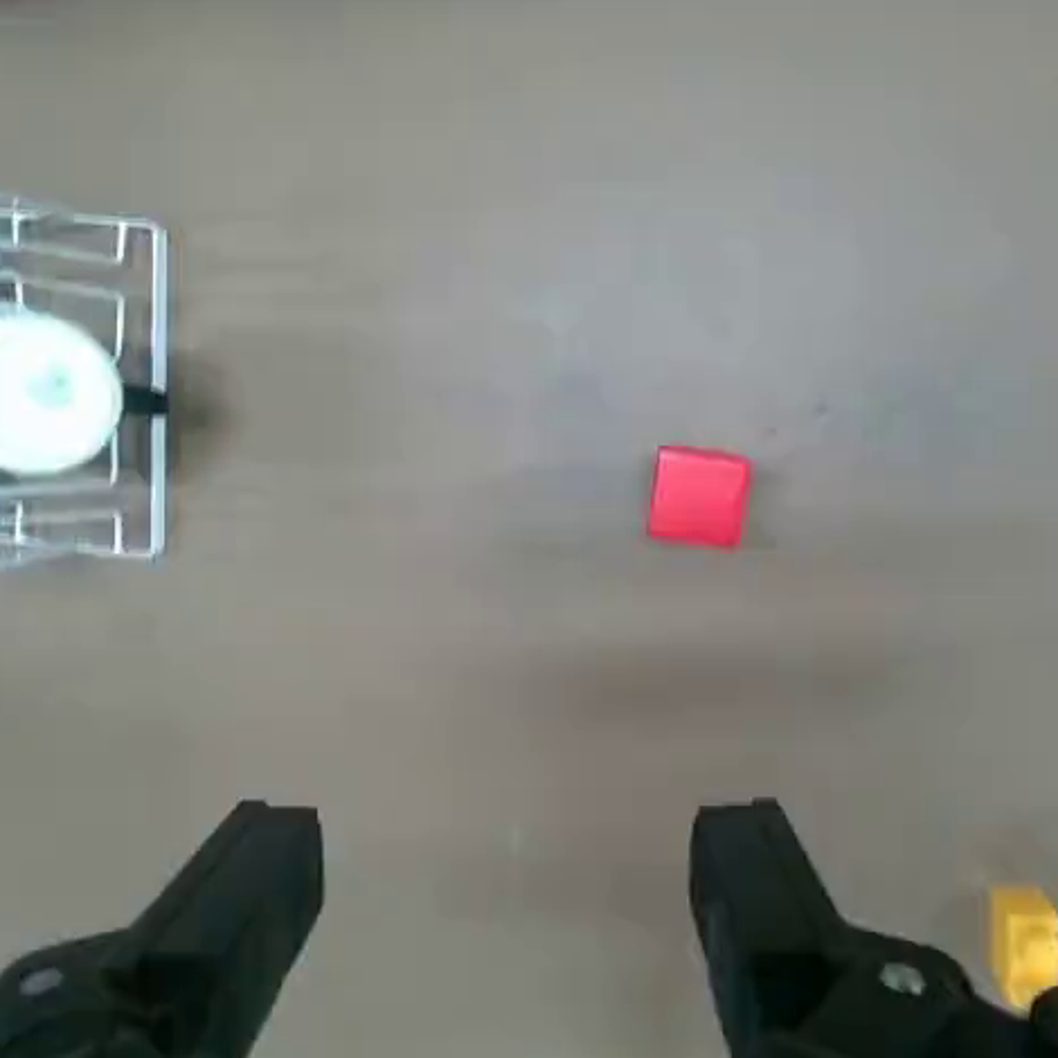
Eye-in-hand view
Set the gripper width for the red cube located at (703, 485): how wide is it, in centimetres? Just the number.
5.0
